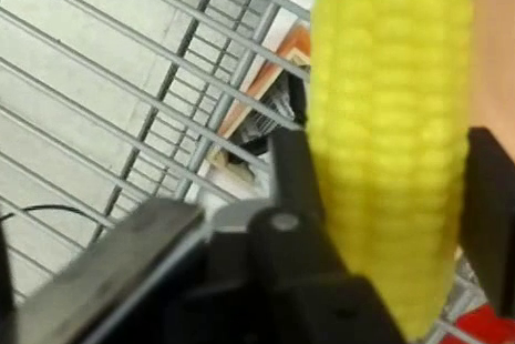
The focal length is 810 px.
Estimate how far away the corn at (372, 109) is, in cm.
15.1
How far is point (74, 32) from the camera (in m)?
1.152
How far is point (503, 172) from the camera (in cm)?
14.7
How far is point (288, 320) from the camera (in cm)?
9.9
